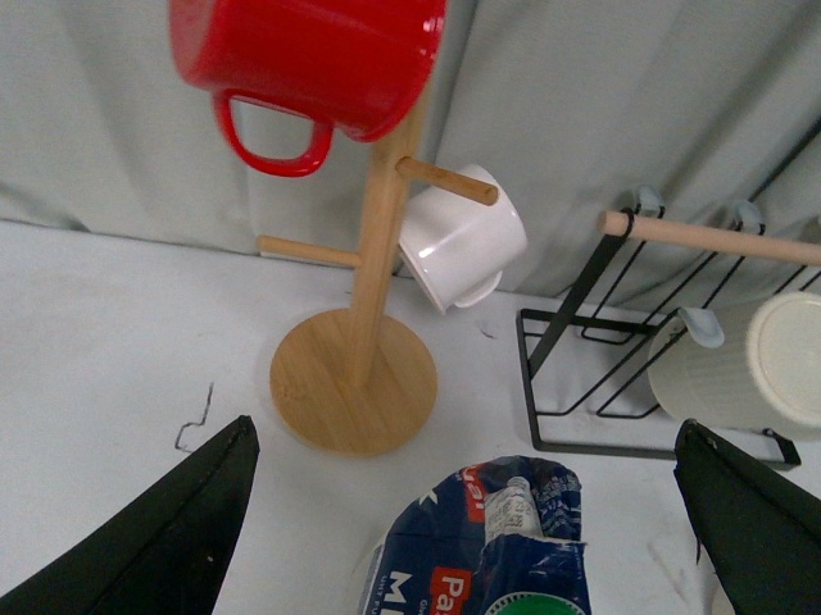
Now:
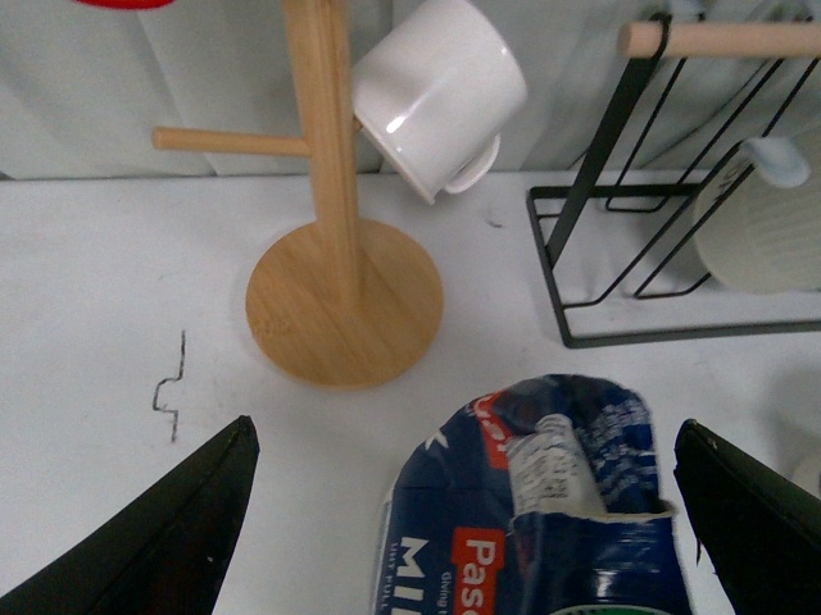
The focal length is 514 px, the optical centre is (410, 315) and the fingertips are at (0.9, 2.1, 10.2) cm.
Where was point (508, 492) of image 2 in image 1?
[480, 537]
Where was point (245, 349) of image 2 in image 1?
[262, 407]
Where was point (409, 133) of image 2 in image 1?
[435, 260]
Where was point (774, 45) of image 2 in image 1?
[709, 243]
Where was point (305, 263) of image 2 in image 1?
[326, 343]
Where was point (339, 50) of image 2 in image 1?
[400, 204]
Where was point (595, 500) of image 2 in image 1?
[539, 532]
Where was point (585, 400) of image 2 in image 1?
[540, 473]
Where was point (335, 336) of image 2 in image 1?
[342, 408]
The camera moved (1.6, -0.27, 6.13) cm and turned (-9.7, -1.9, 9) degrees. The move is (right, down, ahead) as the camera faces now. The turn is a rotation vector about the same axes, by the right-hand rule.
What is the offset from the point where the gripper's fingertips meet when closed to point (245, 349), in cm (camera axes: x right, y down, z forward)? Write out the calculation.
Same point in image 1: (262, 407)
Lens distortion: small
Without the rotation = (262, 407) rotated by (9.7, 1.9, -9) degrees = (292, 339)
Shift in x = 292 − 245 = 47 px
Pixels from centre = 292 − 410 = -118 px
Depth = (focal length × move right − pixels from centre × move ahead) / shift = (514 × 1.6 − (-118) × 6.13) / 47 = (822.4 − (-723.34)) / 47 = 1545.74 / 47 = 32.9 cm
Right of the camera = (x − centre x) × depth / focal length = (245 − 410) × 32.9 / 514 = -10.6 cm
Down from the camera = (y − centre y) × depth / focal length = (349 − 315) × 32.9 / 514 = 2.2 cm
Offset = (right, down, depth) − fingertips = (-10.6, 2.2, 32.9) − (0.9, 2.1, 10.2) = (-11.5, 0.1, 22.7) cm
Is that point where the fingertips would close? no
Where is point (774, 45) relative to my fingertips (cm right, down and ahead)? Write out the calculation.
Same point in image 1: (709, 243)
Lens distortion: small
Without the rotation = (709, 243) rotated by (9.7, 1.9, -9) degrees = (724, 98)
Shift in y = 98 − 45 = 53 px
Pixels from centre = 98 − 315 = -217 px
Depth = (focal length × move down − pixels from centre × move ahead) / shift = (514 × (-0.27) − (-217) × 6.13) / 53 = (-138.78 − (-1330.21)) / 53 = 1191.43 / 53 = 22.5 cm
Right of the camera ≈ 16.1 cm
Down from the camera ≈ -12.0 cm
Offset = (right, down, depth) − fingertips = (16.1, -12.0, 22.5) − (0.9, 2.1, 10.2) = (15.2, -14.1, 12.3) cm
Is that point where the fingertips would close? no
